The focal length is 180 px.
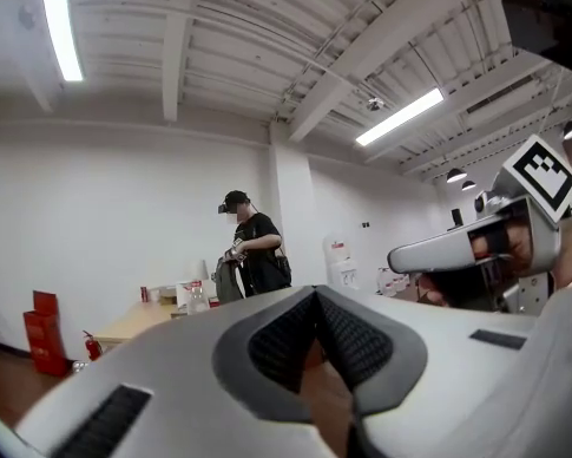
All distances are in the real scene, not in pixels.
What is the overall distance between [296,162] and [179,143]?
4.955ft

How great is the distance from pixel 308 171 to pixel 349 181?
111.8 centimetres

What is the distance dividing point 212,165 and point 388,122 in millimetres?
2221

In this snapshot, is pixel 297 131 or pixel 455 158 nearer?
pixel 297 131

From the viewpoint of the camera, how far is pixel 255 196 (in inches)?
86.79

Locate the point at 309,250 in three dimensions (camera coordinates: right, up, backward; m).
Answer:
(0.288, -0.272, -2.190)

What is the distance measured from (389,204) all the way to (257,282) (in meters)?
3.457

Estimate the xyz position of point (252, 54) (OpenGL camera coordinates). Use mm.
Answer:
(-360, 1627, -1200)

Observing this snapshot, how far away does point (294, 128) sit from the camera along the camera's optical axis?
2107mm

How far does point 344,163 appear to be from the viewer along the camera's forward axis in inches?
120.01

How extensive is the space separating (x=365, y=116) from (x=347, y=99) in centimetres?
53.9

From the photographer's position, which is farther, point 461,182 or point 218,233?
point 461,182

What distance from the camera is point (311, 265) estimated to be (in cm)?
217.1

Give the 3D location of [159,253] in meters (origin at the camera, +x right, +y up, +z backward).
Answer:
(-1.260, -0.276, -1.626)

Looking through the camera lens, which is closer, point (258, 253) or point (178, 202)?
point (258, 253)

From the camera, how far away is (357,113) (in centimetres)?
218.3

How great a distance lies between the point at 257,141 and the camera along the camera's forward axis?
2.209 m

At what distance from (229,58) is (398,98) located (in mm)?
2264

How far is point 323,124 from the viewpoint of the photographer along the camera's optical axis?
7.877 ft

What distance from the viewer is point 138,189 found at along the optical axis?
5.112 ft

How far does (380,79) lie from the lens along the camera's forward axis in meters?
1.497
